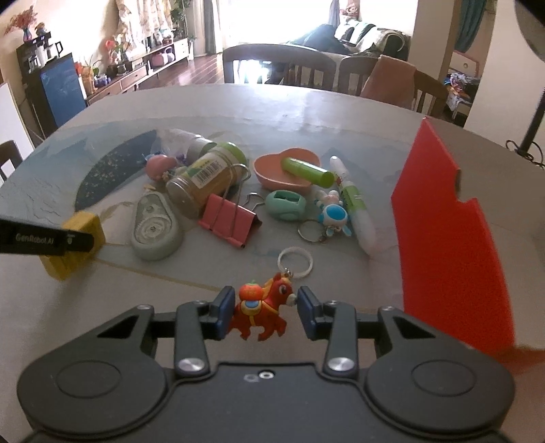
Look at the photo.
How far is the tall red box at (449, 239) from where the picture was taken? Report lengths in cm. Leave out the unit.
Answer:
13.0
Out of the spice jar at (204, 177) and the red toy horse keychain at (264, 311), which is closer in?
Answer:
red toy horse keychain
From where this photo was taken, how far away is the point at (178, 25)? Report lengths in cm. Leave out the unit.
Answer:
295.9
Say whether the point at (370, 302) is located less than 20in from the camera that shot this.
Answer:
Yes
